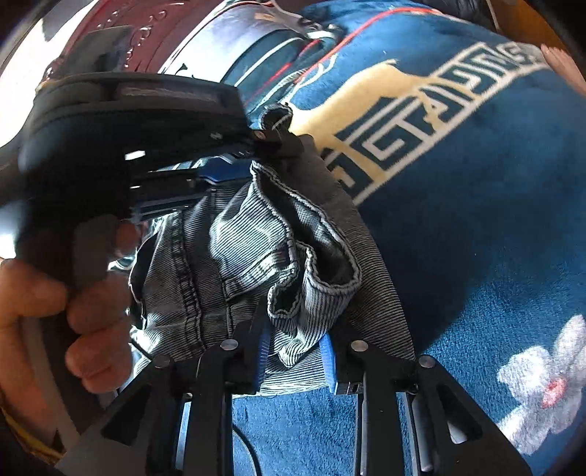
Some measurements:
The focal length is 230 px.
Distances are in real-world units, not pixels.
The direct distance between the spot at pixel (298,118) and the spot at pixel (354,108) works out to 0.074 m.
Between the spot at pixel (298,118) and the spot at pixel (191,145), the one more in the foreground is the spot at pixel (191,145).
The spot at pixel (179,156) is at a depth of 0.078 m.
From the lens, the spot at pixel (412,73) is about 0.138 m away.
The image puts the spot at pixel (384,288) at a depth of 0.101 m.
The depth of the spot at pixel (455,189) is 0.105 m.
